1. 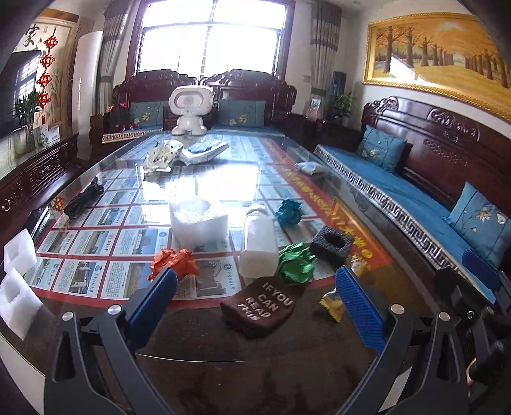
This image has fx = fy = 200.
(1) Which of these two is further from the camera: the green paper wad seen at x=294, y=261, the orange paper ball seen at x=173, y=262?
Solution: the green paper wad
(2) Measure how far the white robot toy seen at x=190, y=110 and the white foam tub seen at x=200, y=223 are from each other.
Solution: roughly 3.1 feet
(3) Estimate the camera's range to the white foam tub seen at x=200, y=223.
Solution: roughly 0.9 feet
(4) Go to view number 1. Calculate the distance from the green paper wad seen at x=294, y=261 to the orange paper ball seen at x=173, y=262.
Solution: roughly 0.5 feet
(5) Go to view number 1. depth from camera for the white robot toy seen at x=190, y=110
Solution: roughly 3.1 feet
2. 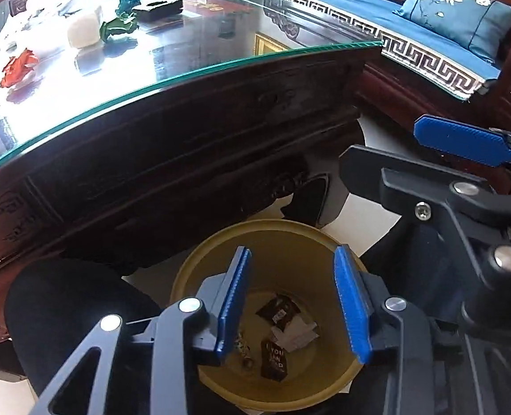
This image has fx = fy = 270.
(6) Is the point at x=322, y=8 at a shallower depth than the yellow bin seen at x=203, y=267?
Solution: nope
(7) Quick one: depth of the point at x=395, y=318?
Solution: roughly 0.2 feet
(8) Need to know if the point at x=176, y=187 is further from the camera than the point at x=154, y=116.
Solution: yep
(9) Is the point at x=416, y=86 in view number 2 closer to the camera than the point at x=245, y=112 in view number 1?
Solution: yep
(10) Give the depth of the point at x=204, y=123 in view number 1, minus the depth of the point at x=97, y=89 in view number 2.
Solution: 4.8 feet
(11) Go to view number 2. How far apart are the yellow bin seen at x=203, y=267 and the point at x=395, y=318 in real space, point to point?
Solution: roughly 1.2 feet
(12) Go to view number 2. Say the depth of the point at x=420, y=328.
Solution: roughly 0.2 feet
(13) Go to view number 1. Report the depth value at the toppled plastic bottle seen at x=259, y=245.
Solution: roughly 0.8 feet
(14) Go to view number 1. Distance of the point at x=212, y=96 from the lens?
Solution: roughly 3.1 feet
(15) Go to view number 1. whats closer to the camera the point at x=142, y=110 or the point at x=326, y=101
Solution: the point at x=142, y=110
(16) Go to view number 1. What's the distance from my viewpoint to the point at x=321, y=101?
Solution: roughly 5.8 feet
